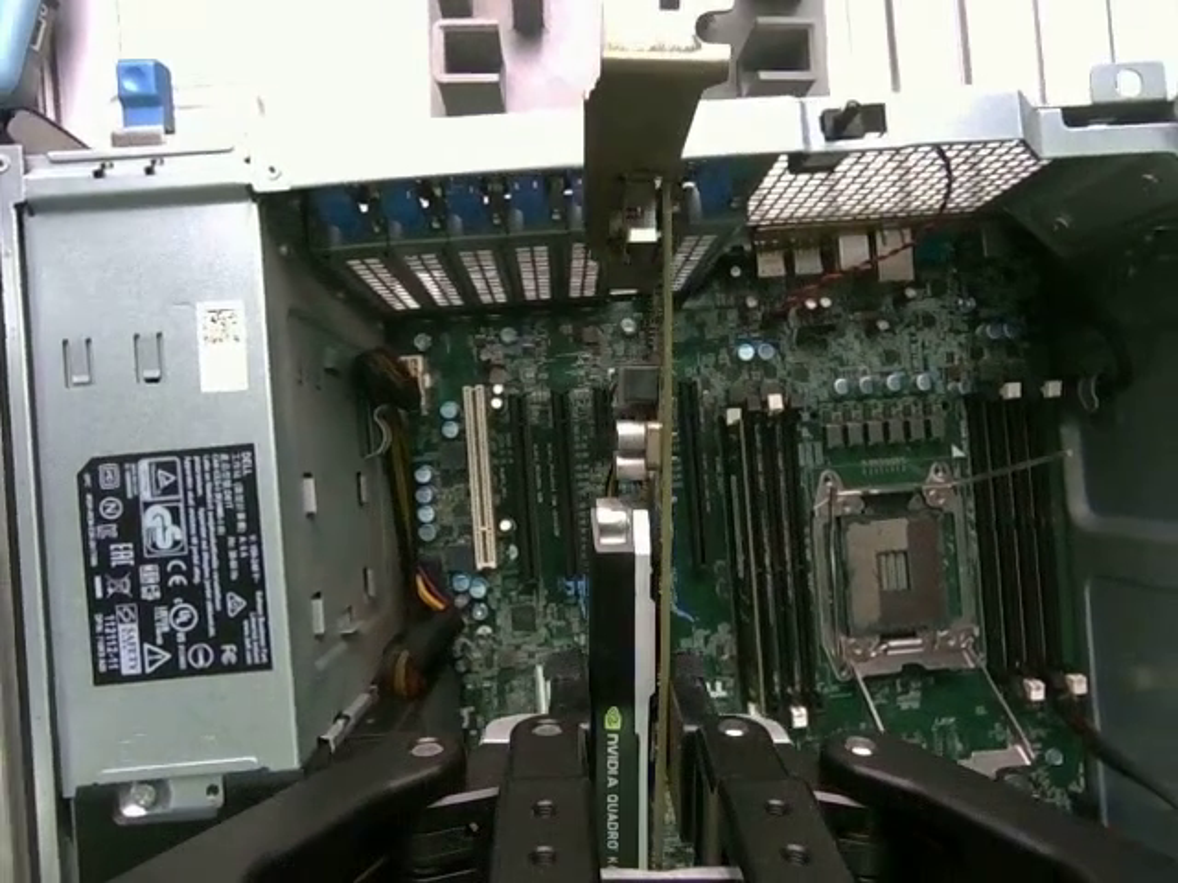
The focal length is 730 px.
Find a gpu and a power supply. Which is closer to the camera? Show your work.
Gpu: at (623, 738), depth ≈ 13.2 cm
Power supply: at (155, 554), depth ≈ 20.3 cm
Depths: 13.2 < 20.3
Closer: gpu
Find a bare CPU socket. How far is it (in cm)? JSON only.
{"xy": [893, 573], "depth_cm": 35.6}
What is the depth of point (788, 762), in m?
0.103
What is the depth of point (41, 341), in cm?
20.4
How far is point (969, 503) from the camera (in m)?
0.358
